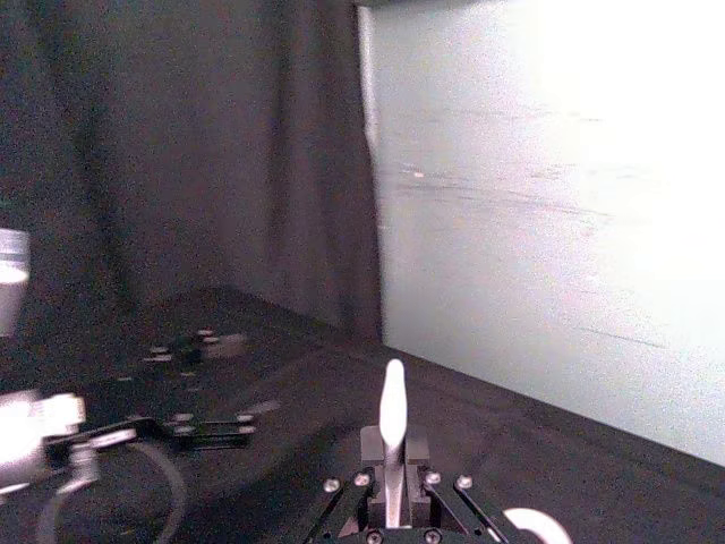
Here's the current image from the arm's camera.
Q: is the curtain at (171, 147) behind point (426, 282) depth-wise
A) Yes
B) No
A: B
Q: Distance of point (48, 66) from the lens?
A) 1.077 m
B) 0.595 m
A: B
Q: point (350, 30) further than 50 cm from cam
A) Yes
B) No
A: A
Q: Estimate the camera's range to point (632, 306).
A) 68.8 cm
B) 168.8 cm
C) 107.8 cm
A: A
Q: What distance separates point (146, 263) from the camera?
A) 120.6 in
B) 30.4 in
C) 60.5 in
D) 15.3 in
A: B
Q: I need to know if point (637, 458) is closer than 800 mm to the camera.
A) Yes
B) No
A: A
